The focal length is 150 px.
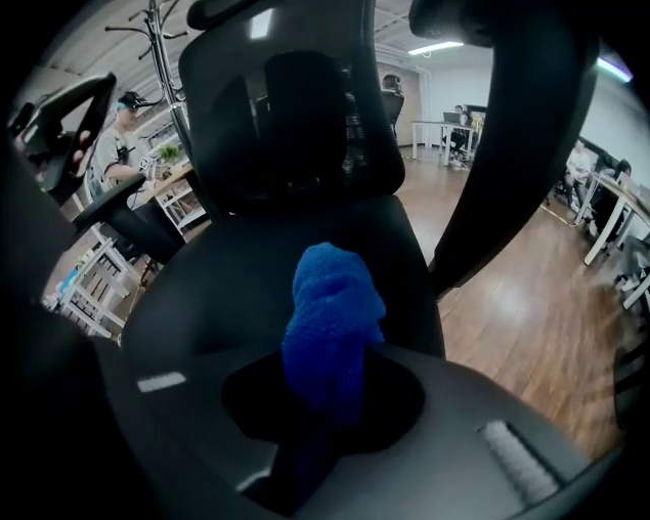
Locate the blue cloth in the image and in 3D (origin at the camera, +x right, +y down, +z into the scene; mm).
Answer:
(335,307), at (5, 25, 78)

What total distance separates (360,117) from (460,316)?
820 mm

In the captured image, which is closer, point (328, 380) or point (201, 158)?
point (328, 380)

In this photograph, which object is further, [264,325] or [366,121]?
[366,121]

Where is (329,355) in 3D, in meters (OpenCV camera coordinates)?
(0.002, 0.046, 0.068)

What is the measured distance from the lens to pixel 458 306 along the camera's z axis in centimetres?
57.6

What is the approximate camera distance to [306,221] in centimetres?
27.4

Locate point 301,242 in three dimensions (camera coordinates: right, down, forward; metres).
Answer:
(-0.036, -0.027, 0.234)

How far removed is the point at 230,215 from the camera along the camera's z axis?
38.5 cm

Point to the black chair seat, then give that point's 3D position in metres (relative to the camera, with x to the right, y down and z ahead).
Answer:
[234,287], at (-0.124, 0.037, 0.195)

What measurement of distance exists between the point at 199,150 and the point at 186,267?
10.31 inches

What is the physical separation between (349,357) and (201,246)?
37.6 cm

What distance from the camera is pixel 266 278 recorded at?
195mm

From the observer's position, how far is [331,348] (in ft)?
0.226

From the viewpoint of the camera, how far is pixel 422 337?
0.113m

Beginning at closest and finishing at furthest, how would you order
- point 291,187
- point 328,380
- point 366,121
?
point 328,380 < point 366,121 < point 291,187

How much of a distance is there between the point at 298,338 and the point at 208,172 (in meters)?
0.426

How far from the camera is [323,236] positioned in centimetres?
23.1

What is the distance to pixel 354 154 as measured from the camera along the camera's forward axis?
0.845 ft
